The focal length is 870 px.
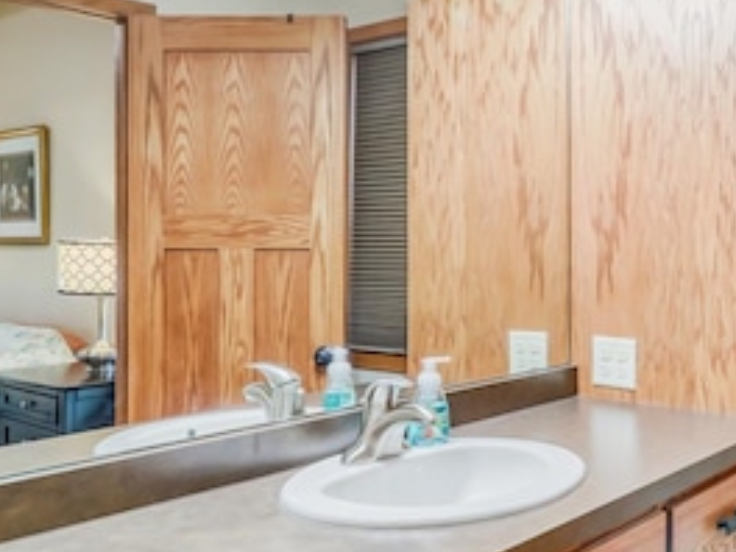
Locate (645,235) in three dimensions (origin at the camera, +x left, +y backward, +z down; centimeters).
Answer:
(-64, -194, -9)

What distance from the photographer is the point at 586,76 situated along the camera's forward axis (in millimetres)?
2027

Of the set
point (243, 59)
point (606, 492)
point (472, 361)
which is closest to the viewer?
point (606, 492)

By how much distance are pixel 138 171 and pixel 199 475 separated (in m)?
0.49

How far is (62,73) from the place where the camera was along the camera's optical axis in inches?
55.0

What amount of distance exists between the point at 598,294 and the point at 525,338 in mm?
204

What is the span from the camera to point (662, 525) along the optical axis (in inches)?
54.2

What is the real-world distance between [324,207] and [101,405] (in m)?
0.53

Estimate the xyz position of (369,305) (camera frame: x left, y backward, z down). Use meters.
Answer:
(-0.01, -1.80, 0.06)

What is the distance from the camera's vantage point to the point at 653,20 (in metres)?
1.91

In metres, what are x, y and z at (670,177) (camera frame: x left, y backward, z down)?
(-0.69, -1.89, -0.22)

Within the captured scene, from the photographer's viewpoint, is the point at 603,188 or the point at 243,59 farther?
the point at 603,188

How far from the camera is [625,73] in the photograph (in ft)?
6.42

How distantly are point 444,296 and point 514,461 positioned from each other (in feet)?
1.62

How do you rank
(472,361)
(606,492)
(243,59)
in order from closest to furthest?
(606,492), (243,59), (472,361)

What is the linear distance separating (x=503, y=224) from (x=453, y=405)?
1.59ft

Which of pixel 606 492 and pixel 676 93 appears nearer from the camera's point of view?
pixel 606 492

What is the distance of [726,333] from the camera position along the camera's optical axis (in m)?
1.81

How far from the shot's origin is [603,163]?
200cm

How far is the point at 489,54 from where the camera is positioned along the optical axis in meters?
2.06

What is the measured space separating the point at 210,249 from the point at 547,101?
95 cm

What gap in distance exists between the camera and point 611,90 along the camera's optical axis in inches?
78.0
